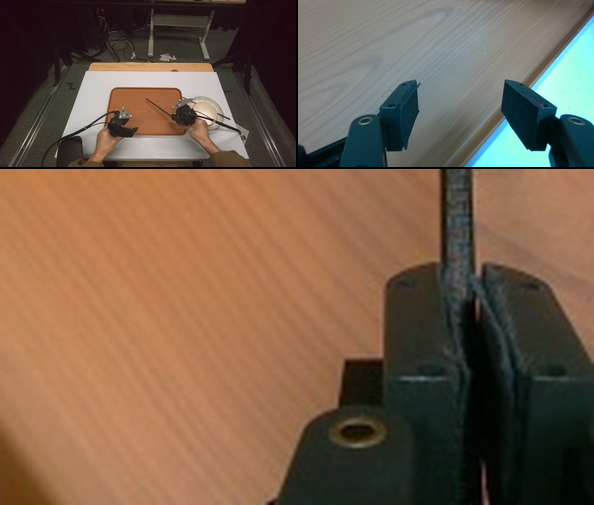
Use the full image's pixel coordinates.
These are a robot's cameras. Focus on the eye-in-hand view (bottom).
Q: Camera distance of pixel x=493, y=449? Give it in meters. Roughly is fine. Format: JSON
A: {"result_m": 0.08}
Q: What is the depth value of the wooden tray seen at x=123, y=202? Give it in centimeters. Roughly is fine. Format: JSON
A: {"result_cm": 15}
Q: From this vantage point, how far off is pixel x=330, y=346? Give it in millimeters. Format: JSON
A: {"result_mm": 140}
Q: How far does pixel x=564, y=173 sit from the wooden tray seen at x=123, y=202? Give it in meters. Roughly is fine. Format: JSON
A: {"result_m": 0.09}
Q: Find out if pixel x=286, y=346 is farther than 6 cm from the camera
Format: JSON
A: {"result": true}
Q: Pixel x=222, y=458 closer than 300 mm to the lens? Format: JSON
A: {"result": true}
